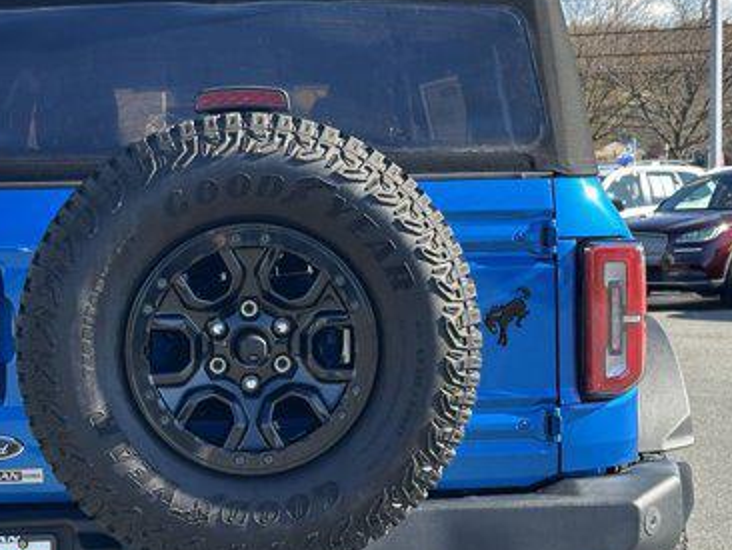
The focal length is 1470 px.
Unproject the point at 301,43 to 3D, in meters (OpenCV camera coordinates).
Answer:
(-0.16, -0.56, 3.55)

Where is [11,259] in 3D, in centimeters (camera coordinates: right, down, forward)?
(-79, -4, 322)

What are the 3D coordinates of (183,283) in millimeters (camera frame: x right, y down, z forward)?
(-373, 16, 2983)

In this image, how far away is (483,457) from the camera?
3.38 metres

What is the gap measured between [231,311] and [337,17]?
93 centimetres

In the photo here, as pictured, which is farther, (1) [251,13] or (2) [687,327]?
(2) [687,327]

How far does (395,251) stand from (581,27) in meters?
60.8

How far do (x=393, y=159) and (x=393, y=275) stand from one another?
1.81ft

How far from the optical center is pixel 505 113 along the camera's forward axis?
3587mm

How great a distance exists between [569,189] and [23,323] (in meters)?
1.31

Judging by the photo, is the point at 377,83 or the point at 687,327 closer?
the point at 377,83

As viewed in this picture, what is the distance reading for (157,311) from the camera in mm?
2992

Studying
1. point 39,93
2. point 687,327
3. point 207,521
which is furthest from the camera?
point 687,327

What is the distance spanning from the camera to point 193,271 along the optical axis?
9.93 feet

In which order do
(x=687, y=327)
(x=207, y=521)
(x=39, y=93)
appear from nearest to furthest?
(x=207, y=521)
(x=39, y=93)
(x=687, y=327)

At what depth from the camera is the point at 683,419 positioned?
380 cm

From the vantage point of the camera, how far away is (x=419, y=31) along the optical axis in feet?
11.8

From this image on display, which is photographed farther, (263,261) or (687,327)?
(687,327)

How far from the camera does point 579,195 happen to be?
3.47 metres

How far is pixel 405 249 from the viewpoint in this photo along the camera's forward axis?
9.77 ft

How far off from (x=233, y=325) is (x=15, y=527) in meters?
0.67

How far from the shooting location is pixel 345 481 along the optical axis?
298 cm

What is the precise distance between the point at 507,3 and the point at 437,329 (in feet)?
3.35
